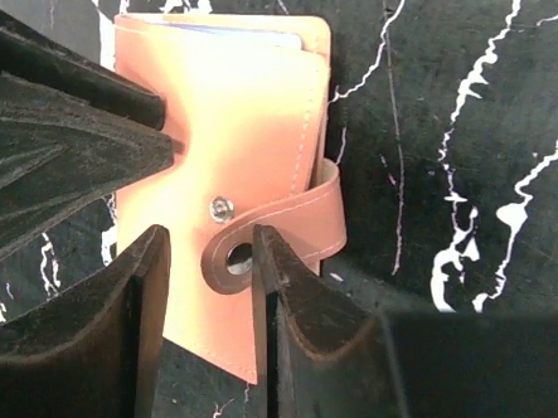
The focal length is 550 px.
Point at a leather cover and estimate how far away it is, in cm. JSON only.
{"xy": [241, 87], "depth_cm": 15.9}
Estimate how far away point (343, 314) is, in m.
0.084
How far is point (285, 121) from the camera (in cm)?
15.4
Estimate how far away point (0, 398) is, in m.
0.049
